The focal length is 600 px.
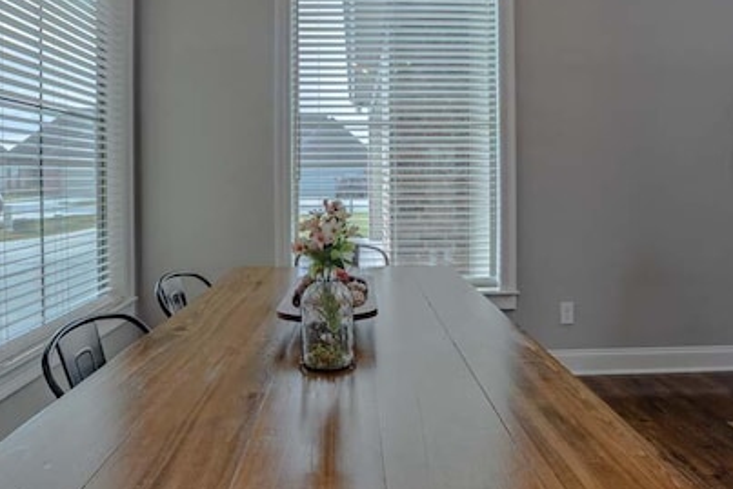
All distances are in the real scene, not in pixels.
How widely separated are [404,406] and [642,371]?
282 cm

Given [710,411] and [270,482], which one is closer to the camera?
[270,482]

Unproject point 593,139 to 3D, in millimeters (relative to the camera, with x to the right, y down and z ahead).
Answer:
(1278, -598, 3330)

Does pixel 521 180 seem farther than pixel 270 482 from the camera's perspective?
Yes

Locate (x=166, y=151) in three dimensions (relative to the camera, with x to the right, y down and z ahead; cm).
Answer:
(-109, -51, 324)

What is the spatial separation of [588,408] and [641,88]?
9.10 ft

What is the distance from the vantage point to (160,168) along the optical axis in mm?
3245

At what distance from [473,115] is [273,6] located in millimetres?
1261

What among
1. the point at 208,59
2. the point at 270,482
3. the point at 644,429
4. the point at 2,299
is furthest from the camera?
the point at 208,59

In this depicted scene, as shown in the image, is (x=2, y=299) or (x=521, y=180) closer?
(x=2, y=299)

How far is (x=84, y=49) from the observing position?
261cm

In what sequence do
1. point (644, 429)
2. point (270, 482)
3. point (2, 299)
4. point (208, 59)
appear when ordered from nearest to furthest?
point (270, 482)
point (2, 299)
point (644, 429)
point (208, 59)

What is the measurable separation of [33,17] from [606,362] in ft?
10.7

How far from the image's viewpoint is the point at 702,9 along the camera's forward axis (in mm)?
3273

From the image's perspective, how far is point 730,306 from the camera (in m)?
3.47

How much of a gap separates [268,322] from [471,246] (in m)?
1.91

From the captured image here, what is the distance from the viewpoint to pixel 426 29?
3246 mm

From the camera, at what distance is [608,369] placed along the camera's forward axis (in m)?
3.45

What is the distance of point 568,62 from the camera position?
10.7 ft

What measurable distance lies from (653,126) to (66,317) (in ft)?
10.3

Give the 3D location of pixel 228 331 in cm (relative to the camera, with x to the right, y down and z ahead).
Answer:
(-36, 22, 160)

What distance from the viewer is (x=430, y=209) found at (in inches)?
132

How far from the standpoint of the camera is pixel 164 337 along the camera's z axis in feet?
5.03
